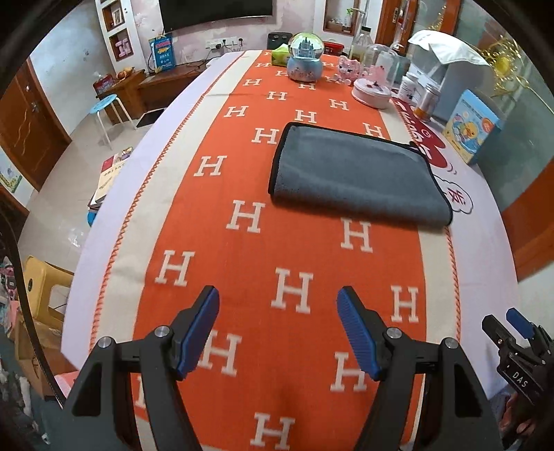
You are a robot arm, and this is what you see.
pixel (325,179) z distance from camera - 0.287 m
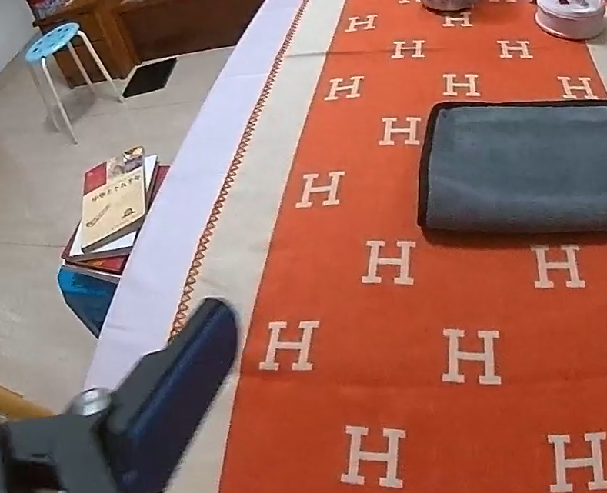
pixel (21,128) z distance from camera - 2.415 m
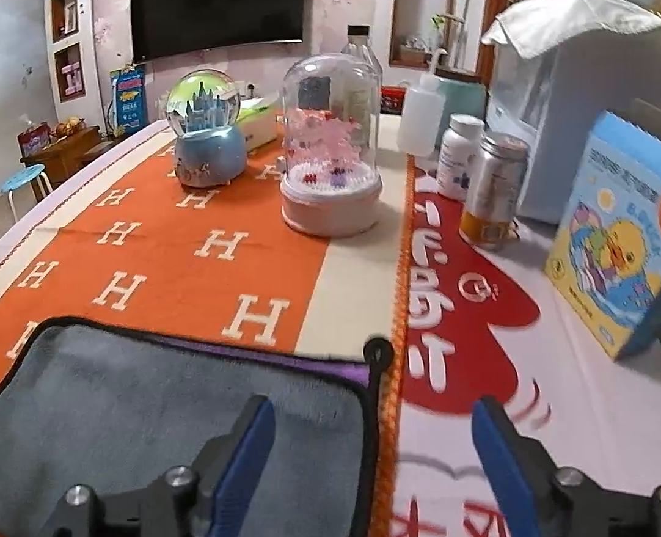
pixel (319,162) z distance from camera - 0.371 m
